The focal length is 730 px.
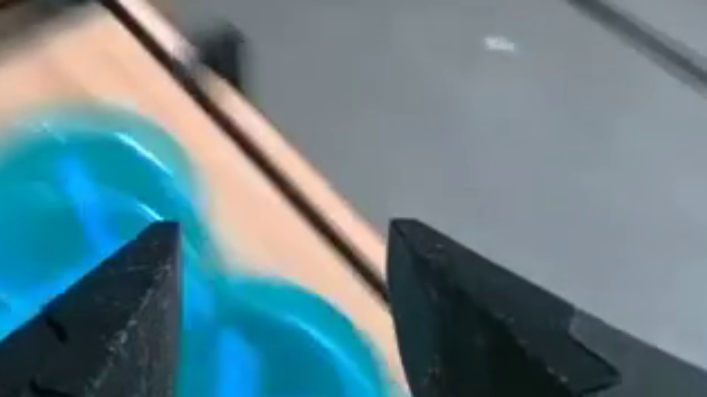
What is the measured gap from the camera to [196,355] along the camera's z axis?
1.273ft

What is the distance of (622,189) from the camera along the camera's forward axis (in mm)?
1649

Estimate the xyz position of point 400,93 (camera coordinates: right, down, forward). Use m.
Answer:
(0.104, -0.247, 1.726)

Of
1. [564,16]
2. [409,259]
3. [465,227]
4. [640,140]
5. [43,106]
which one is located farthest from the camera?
[564,16]

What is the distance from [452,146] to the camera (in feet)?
5.449

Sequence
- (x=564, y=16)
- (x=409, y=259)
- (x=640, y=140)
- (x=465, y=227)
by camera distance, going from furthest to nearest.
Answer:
(x=564, y=16) → (x=640, y=140) → (x=465, y=227) → (x=409, y=259)

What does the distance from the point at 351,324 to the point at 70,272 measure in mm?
160

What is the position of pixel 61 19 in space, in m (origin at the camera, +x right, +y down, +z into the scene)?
(-0.219, -0.135, 0.514)

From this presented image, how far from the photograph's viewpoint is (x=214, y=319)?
15.56 inches

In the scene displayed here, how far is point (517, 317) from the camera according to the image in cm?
7.8

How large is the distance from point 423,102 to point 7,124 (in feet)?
4.390

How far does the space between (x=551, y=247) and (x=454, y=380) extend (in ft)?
4.943

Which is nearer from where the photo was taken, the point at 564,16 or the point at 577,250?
the point at 577,250

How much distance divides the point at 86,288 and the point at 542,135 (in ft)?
5.549

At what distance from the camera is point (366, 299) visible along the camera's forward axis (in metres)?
0.421

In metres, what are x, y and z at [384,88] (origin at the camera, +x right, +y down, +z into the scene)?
(0.069, -0.259, 1.730)

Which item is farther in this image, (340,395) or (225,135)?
(225,135)

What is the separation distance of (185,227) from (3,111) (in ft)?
0.515

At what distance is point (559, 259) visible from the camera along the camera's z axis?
5.044 feet

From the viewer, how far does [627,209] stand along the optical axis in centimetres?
162.2

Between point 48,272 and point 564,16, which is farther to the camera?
point 564,16

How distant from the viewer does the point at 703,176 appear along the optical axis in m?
1.693

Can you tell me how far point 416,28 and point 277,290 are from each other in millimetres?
1537
